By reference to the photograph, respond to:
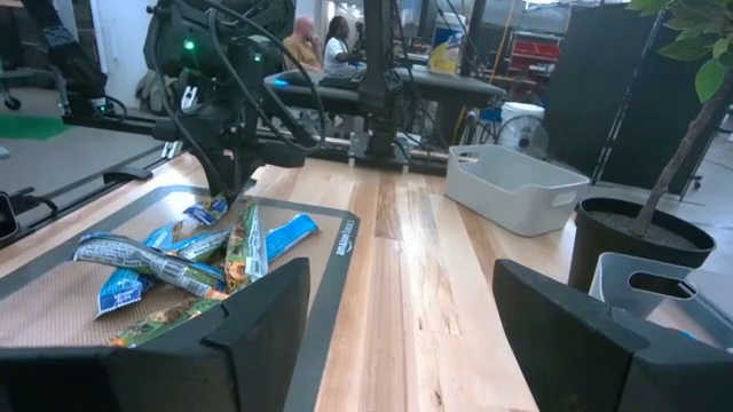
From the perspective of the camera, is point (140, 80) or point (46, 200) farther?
point (140, 80)

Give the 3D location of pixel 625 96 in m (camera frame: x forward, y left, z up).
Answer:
(3.301, -2.327, 0.999)

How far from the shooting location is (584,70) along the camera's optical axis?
343.4cm

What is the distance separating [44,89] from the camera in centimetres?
362.2

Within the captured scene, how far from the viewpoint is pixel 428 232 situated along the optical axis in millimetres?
519

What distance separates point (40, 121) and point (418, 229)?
3.747 m

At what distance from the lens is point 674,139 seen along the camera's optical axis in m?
3.249

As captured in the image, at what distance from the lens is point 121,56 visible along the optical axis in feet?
11.380

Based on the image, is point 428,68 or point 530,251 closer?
point 530,251

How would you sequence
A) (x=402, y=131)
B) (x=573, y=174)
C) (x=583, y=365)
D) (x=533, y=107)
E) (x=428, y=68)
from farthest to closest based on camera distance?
(x=533, y=107) > (x=428, y=68) > (x=402, y=131) > (x=573, y=174) > (x=583, y=365)

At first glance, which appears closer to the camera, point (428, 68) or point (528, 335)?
point (528, 335)

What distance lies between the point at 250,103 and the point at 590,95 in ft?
12.721

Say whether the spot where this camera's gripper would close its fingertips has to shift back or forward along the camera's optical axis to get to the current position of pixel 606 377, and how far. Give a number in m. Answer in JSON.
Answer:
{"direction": "back", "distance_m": 0.045}

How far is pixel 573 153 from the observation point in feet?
11.952

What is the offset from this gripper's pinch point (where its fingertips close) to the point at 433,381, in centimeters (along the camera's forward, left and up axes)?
(17.9, -4.2, -11.7)

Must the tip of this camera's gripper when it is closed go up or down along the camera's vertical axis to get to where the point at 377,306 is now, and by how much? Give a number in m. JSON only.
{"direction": "down", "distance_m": 0.077}

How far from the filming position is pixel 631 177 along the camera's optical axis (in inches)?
136.45

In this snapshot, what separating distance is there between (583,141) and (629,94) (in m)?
0.529

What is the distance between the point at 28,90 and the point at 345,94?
405.7 centimetres

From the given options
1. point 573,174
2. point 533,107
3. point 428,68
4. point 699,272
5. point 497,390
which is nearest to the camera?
point 497,390

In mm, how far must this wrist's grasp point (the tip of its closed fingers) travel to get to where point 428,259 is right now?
354

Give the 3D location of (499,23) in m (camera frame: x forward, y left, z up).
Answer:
(3.500, -1.265, 1.751)

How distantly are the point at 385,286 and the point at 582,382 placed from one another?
326 millimetres

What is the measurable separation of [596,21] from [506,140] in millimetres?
1276

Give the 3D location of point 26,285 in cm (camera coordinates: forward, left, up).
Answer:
(32.5, 30.0, -6.8)

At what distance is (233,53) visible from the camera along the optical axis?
1.381 feet

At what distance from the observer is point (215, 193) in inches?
18.92
